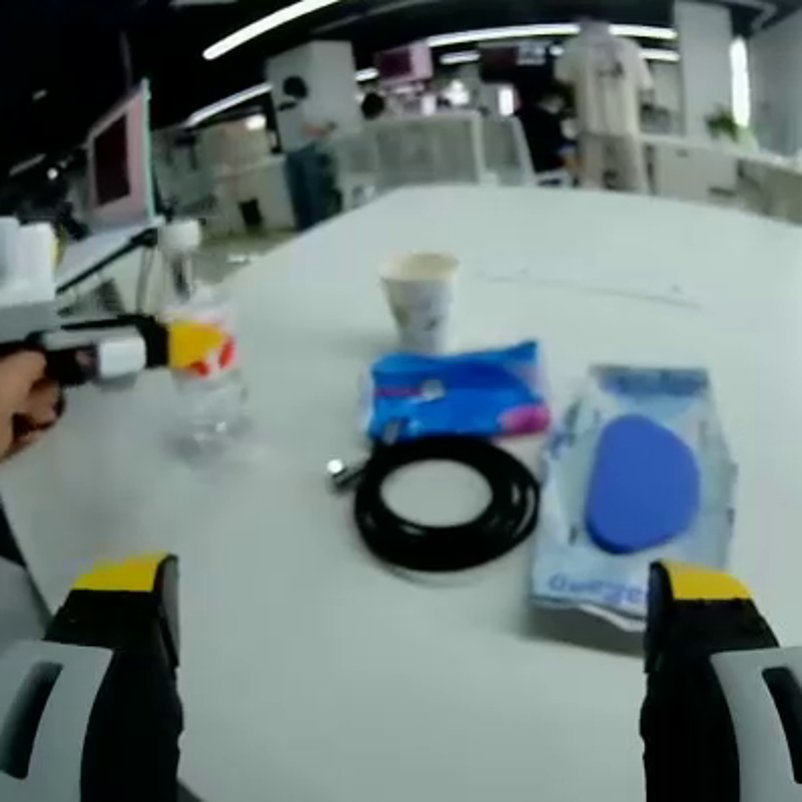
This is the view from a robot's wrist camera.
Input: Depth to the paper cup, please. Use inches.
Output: About 14in
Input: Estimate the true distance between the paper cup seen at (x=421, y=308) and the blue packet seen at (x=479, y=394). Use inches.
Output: About 4in
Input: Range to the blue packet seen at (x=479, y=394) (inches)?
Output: About 12in
